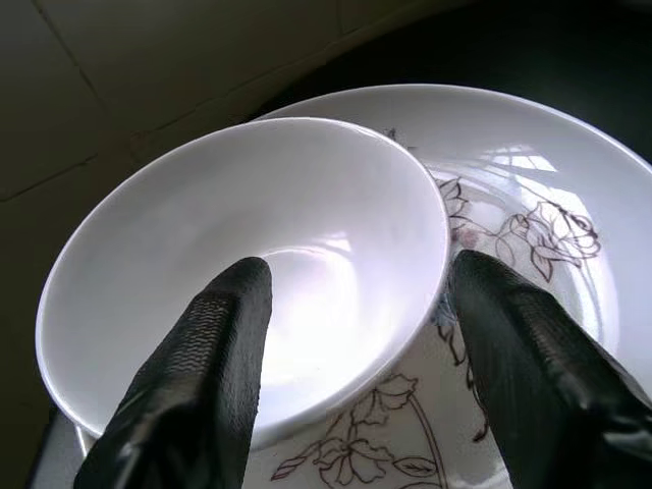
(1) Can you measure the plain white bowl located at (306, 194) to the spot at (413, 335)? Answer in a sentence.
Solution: The distance separating the plain white bowl located at (306, 194) and the spot at (413, 335) is roughly 8.5 cm.
